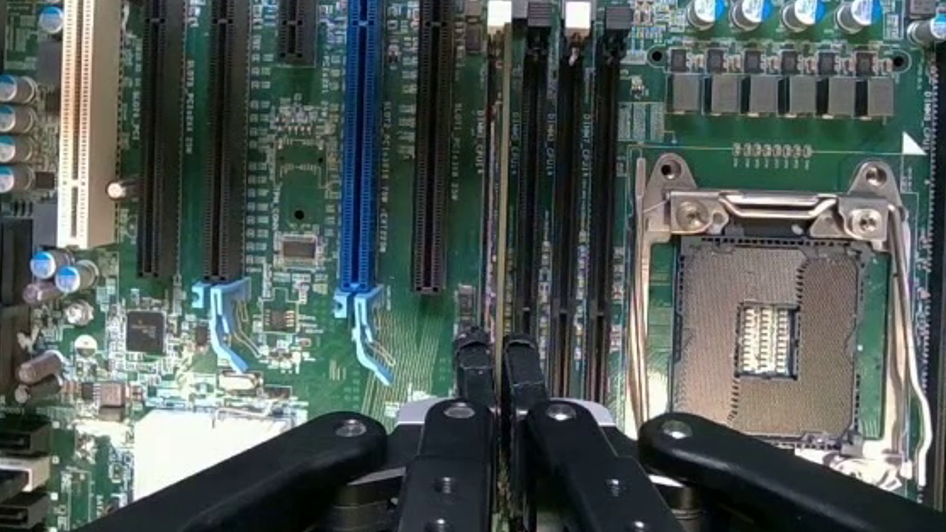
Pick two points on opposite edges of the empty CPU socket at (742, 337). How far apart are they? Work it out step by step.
True size ≈ 4.7 cm
Endpoints: (679, 334), (850, 344)
Size in the image = √((850 - 679)² + (344 - 334)²) = 171 px
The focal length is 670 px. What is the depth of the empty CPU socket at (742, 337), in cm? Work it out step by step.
Distance from the camera = focal length · true size / size in the image = 670 · 4.7 / 171 = 18.4 cm
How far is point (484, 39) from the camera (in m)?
0.19
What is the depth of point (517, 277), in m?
0.19
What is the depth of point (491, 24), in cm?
17.5
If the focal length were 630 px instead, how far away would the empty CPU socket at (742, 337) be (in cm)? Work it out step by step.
Distance from the camera = focal length · true size / size in the image = 630 · 4.7 / 171 = 17.3 cm
